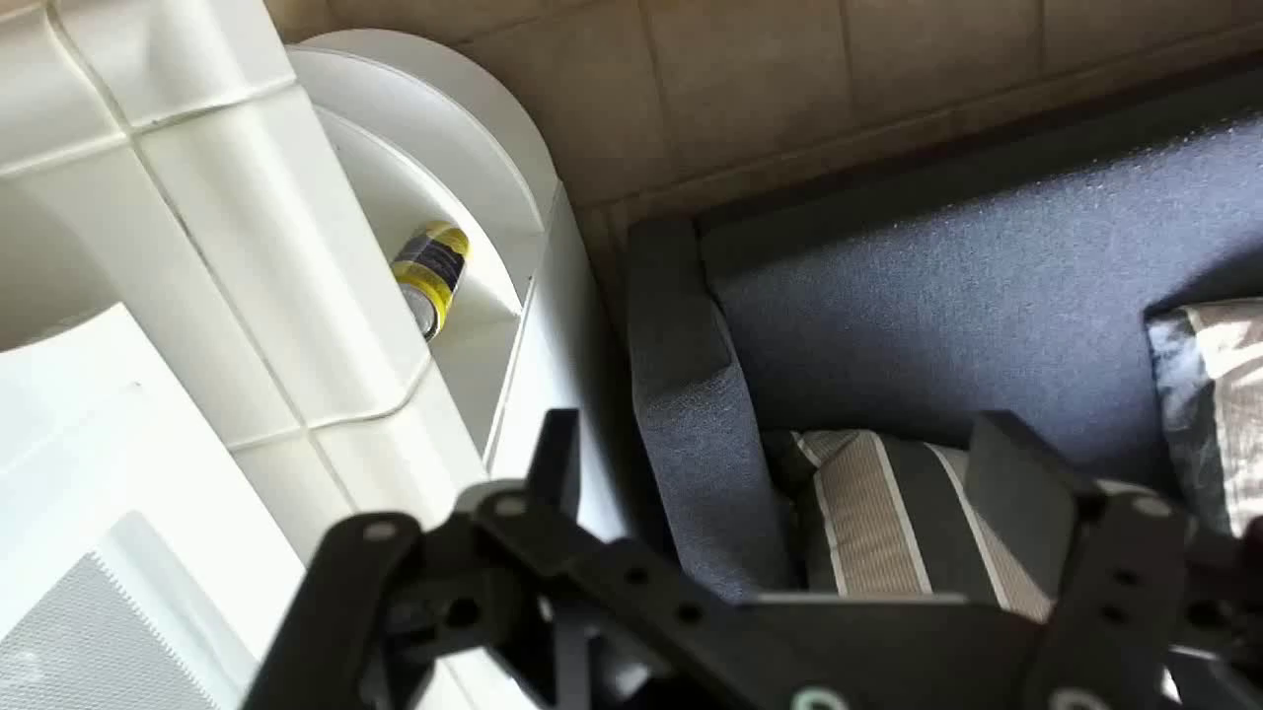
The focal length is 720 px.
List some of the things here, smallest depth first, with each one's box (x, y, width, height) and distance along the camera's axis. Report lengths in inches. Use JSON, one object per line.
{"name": "yellow and black can", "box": [391, 221, 78, 119], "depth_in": 22.6}
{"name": "white shelf unit", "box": [288, 30, 338, 507], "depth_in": 32.8}
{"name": "striped pillow", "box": [793, 430, 258, 189], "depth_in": 33.9}
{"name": "striped pillow", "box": [1147, 298, 116, 237], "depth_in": 34.5}
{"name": "dark gray sofa", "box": [628, 57, 635, 541], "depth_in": 35.2}

